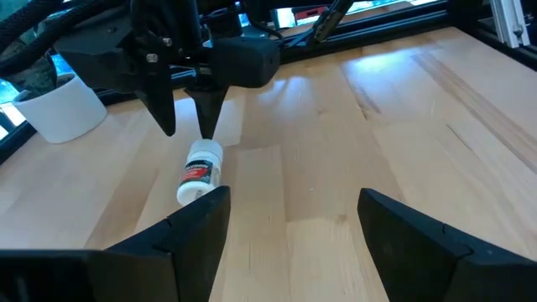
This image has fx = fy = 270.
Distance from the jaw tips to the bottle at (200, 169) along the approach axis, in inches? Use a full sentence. The approach-axis offset between the TCP and the bottle at (200, 169) is 5.1in.
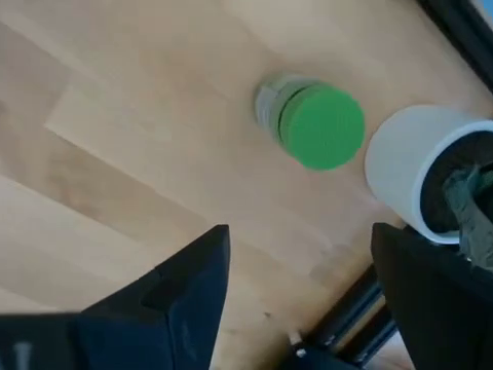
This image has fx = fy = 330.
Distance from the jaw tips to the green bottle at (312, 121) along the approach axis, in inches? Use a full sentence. The approach-axis offset between the TCP and the green bottle at (312, 121) is 3.0in.
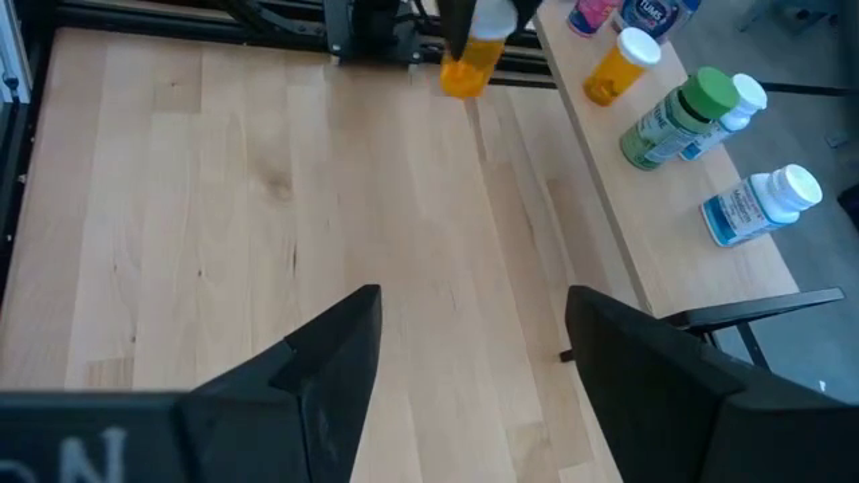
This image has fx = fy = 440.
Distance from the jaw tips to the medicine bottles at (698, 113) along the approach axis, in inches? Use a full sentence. The approach-axis offset between the TCP and the medicine bottles at (698, 113) is 11.6in.
